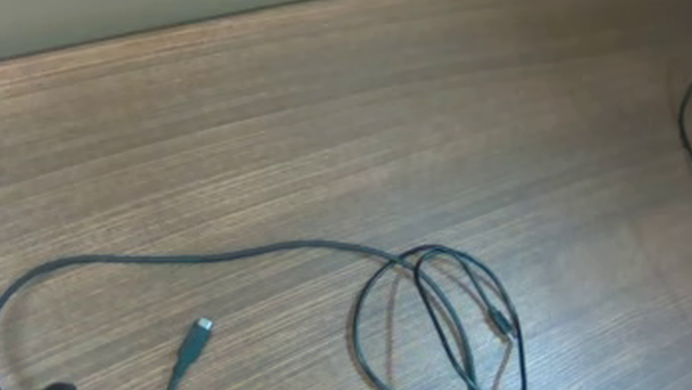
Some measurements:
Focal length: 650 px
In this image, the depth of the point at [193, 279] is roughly 42.0 cm.
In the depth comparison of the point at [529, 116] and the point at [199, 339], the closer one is the point at [199, 339].
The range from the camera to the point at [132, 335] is 38.9 cm.
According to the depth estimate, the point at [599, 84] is 66.4 cm from the camera.
